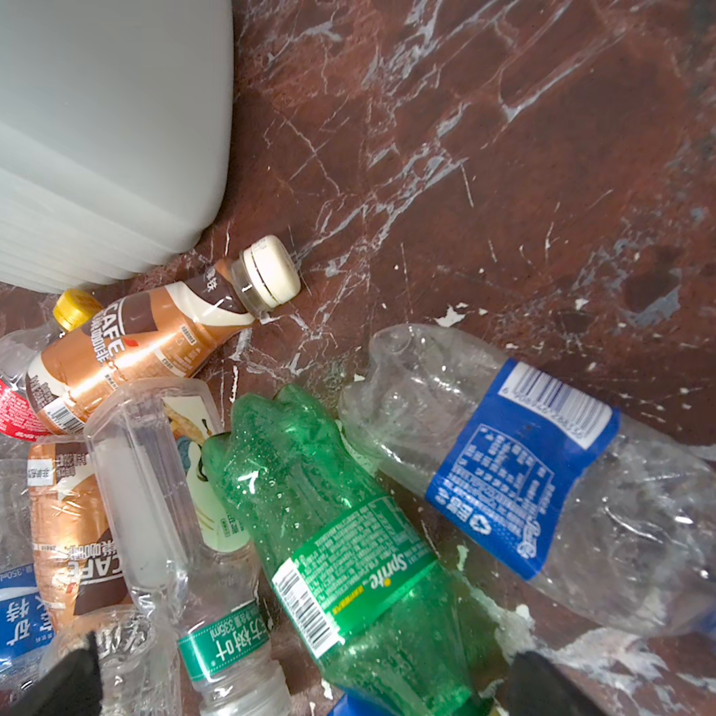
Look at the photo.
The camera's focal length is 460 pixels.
To move the view from the green bottle at [357, 578] over to the blue-capped bottle at [592, 504], should the frame pan right or left?
Answer: right
Splitting the image with a vertical line between the green bottle at [357, 578] and the blue-capped bottle at [592, 504], is the green bottle at [357, 578] in the right or left part?
Answer: left
